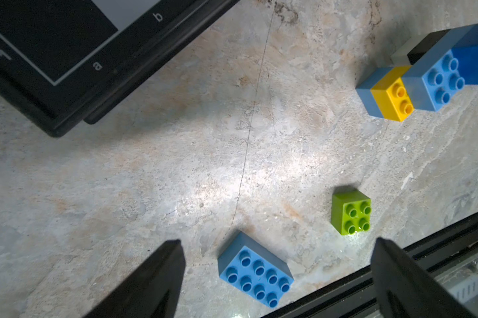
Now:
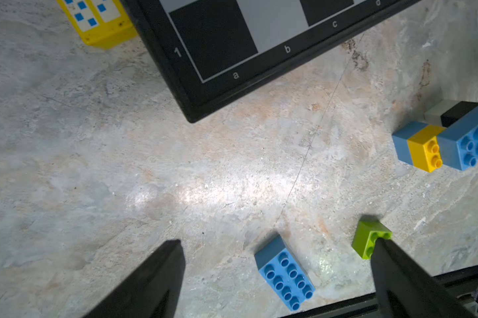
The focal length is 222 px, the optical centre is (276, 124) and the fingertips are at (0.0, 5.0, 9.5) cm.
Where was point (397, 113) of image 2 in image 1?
[350, 64]
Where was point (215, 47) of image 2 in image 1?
[55, 37]
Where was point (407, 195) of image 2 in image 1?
[384, 154]
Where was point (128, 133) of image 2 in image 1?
[19, 164]
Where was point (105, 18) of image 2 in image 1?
out of view
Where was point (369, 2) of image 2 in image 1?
out of view
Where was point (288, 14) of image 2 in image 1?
out of view
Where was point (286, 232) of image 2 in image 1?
[249, 226]
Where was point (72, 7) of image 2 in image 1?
out of view
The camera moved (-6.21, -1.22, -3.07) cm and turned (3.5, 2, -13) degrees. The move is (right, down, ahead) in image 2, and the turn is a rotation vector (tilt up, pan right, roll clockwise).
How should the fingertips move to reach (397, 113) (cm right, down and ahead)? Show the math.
Same point in image 1: (350, 64)
Lens distortion: small
With the camera's turn undone = (350, 64) rotated by (-3.5, -2, 13) degrees = (350, 96)
Parallax in x = 350 - 397 = -47 px
Pixels from centre = 350 - 276 = 74 px
Depth = (focal length × move right - pixels from centre × move ahead) / parallax = (222 × (-6.21) - 74 × (-3.07)) / (-47) = (-1378.62 - (-227.18)) / (-47) = -1151.44 / (-47) = 24.5 cm
Right of the camera = (x - centre x) × depth / focal length = (397 - 276) × 24.5 / 222 = 13.4 cm
Down from the camera = (y - centre y) × depth / focal length = (113 - 124) × 24.5 / 222 = -1.2 cm
Offset = (right, down, depth) - fingertips = (13.4, -1.2, 24.5) - (0.0, 5.0, 9.5) = (13.4, -6.2, 15.0) cm
Between the fingers? no
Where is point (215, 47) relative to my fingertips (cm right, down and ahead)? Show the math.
Same point in image 1: (55, 37)
Lens distortion: small
With the camera's turn undone = (55, 37) rotated by (-3.5, -2, 13) degrees = (70, 1)
Parallax in x = 70 - 215 = -145 px
Pixels from centre = 70 - 276 = -206 px
Depth = (focal length × move right - pixels from centre × move ahead) / parallax = (222 × (-6.21) - (-206) × (-3.07)) / (-145) = (-1378.62 - 632.42) / (-145) = -2011.04 / (-145) = 13.9 cm
Right of the camera ≈ -3.8 cm
Down from the camera ≈ -4.5 cm
Offset = (right, down, depth) - fingertips = (-3.8, -4.5, 13.9) - (0.0, 5.0, 9.5) = (-3.8, -9.5, 4.4) cm
Between the fingers? no
